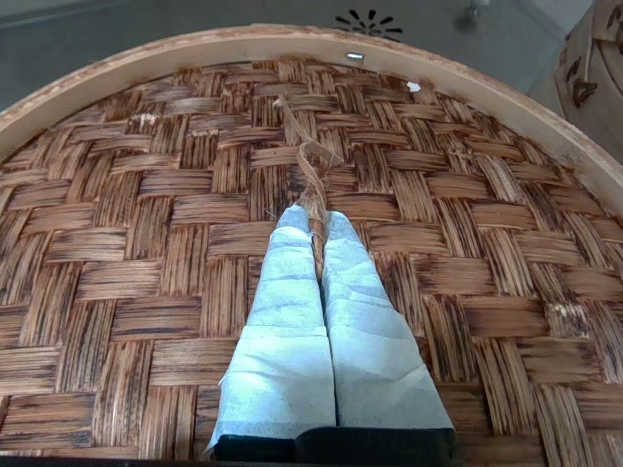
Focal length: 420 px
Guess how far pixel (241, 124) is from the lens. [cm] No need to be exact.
17 centimeters.
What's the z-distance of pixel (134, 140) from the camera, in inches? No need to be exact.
6 inches.
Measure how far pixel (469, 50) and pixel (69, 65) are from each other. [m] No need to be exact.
0.41 meters.
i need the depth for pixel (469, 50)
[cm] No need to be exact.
45 centimeters.
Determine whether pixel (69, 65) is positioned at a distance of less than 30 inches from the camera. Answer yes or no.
Yes.
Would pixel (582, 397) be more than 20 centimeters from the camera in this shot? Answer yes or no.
No.
